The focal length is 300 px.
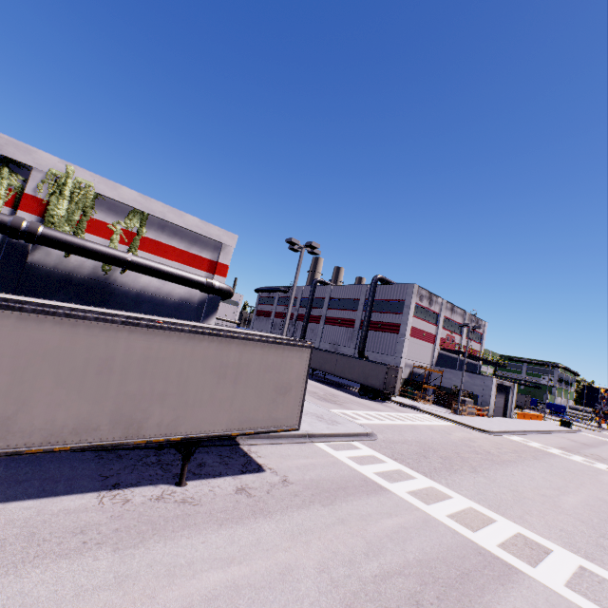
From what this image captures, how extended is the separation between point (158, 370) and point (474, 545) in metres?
9.25

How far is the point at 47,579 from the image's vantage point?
4473 mm

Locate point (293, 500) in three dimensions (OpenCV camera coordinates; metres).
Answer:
(-0.30, 5.31, 8.23)

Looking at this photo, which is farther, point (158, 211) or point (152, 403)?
point (158, 211)

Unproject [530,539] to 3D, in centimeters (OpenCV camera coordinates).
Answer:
(672, 697, 902)

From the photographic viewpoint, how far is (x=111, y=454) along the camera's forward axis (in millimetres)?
8516

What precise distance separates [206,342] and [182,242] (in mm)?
15674

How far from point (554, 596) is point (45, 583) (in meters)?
9.76

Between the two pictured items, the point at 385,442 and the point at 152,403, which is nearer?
the point at 152,403

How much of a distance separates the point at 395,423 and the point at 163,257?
2010cm

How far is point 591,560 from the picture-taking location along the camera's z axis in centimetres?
857

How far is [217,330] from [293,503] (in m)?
5.02

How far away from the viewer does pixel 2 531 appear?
513 cm

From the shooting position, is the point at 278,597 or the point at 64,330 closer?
the point at 278,597

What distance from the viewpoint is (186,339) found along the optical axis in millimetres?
7480

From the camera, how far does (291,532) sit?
6.82 metres

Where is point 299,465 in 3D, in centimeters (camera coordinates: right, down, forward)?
(-15, 567, 1070)

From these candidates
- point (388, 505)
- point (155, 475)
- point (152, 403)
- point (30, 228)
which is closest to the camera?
point (152, 403)

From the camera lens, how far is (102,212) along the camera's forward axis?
18328 mm

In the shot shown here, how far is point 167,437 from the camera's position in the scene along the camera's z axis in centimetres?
727

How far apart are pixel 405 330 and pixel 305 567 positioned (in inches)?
1442

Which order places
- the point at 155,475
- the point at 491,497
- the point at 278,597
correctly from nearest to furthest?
the point at 278,597, the point at 155,475, the point at 491,497

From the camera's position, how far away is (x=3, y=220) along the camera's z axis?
14672mm
